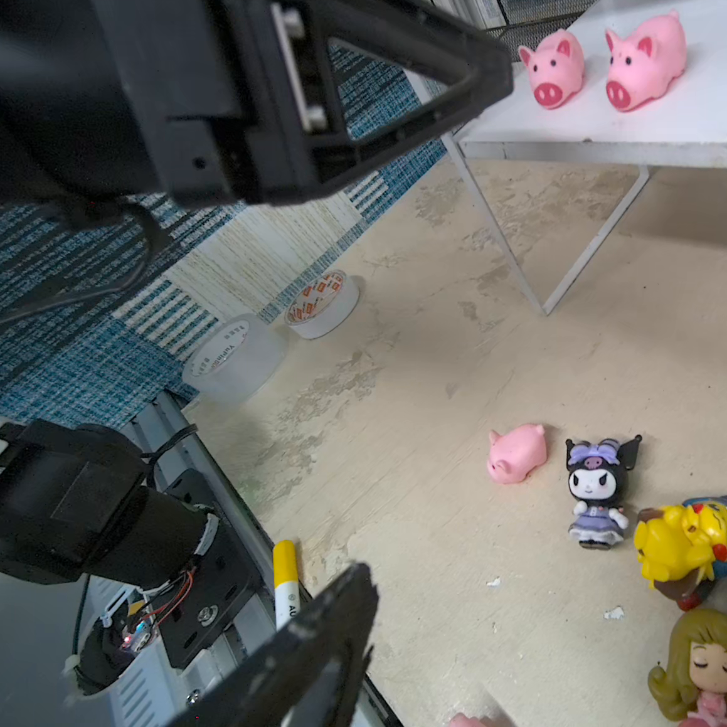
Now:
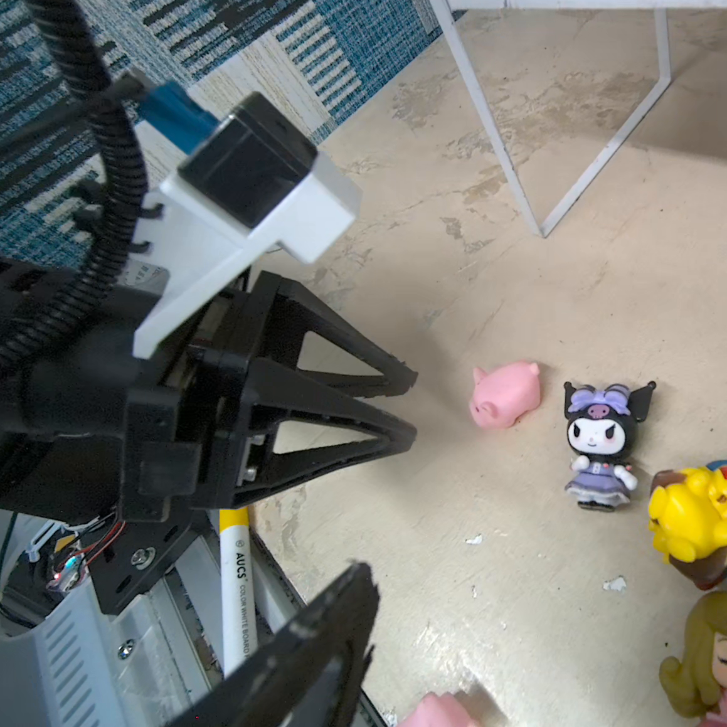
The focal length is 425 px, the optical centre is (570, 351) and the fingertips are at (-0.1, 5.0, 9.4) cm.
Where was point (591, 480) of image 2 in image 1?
[588, 522]
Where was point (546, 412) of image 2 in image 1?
[552, 466]
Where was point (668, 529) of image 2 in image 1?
[650, 557]
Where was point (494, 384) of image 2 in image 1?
[507, 444]
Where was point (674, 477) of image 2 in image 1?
[654, 513]
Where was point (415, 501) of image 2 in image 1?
[442, 551]
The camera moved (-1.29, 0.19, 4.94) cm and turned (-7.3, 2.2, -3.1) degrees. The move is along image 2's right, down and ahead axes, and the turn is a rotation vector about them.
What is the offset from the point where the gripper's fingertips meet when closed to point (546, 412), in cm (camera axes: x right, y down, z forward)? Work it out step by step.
Match in image 1: (552, 466)
Lens distortion: small
Without the rotation = (552, 466) rotated by (7.3, -2.2, 3.1) degrees = (532, 408)
Shift in x = 532 - 546 = -14 px
Pixels from centre = 532 - 570 = -38 px
Depth = (focal length · move right - pixels from centre · move ahead) / shift = (425 · (-1.29) - (-38) · 4.94) / (-14) = (-548.25 - (-187.72)) / (-14) = -360.53 / (-14) = 25.8 cm
Right of the camera ≈ -1.4 cm
Down from the camera ≈ 3.5 cm
Offset = (right, down, depth) - fingertips = (-1.4, 3.5, 25.8) - (-0.1, 5.0, 9.4) = (-1.3, -1.5, 16.4) cm
If I closed now, would that point be between the fingertips? no
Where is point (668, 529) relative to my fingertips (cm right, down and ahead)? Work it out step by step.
Match in image 1: (650, 557)
Lens distortion: small
Without the rotation = (650, 557) rotated by (7.3, -2.2, 3.1) degrees = (620, 496)
Shift in x = 620 - 668 = -48 px
Pixels from centre = 620 - 570 = 50 px
Depth = (focal length · move right - pixels from centre · move ahead) / shift = (425 · (-1.29) - 50 · 4.94) / (-48) = (-548.25 - 247) / (-48) = -795.25 / (-48) = 16.6 cm
Right of the camera ≈ 3.8 cm
Down from the camera ≈ 6.5 cm
Offset = (right, down, depth) - fingertips = (3.8, 6.5, 16.6) - (-0.1, 5.0, 9.4) = (3.9, 1.5, 7.2) cm
If I closed now, would that point be between the fingertips? no
